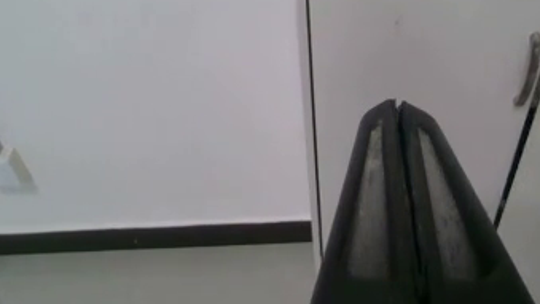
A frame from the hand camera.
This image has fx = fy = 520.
(1) The surface at (x=241, y=266) or the surface at (x=35, y=32), farther from camera?
Solution: The surface at (x=241, y=266).
(2) For this image, determine the depth of the surface at (x=539, y=43).
Solution: 49.8 cm.
(3) What distance is the surface at (x=494, y=48) from the camera at?
Solution: 51.0 cm.
(4) Compared with the surface at (x=505, y=107), is the surface at (x=109, y=43) farther from the camera?
Solution: Yes.
(5) Estimate depth: the surface at (x=435, y=61).
Solution: 52.1 cm.
